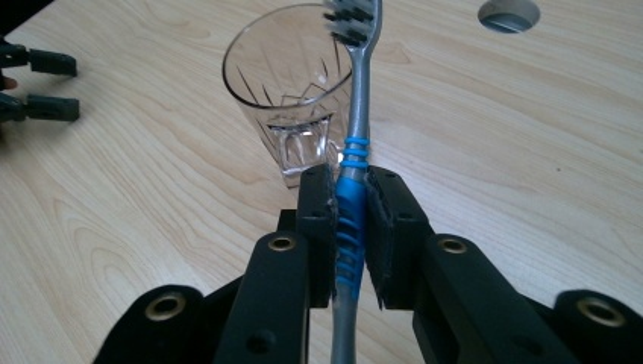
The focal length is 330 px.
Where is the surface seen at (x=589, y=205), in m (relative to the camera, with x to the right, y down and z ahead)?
(0.167, 0.015, 0.204)

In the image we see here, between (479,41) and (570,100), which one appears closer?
(570,100)

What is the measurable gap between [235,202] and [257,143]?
0.055m

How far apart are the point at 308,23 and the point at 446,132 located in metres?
0.128

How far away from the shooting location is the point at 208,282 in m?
0.229

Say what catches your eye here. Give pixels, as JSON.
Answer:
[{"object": "clear glass mug", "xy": [291, 99]}]

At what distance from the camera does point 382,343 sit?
191 mm

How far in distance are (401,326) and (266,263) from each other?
0.510 feet

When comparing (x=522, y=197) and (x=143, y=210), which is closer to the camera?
(x=522, y=197)

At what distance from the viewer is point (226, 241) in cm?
24.1

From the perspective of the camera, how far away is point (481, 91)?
259 mm

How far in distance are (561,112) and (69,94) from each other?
1.550ft

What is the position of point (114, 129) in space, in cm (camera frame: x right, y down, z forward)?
(-20.3, -5.1, 32.2)

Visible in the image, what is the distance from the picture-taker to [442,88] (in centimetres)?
26.7

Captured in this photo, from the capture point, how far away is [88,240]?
10.45 inches

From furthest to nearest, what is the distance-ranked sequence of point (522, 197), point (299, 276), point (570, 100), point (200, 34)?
point (200, 34), point (570, 100), point (522, 197), point (299, 276)

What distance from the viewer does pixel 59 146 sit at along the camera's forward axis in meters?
0.325

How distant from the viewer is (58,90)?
0.369 metres
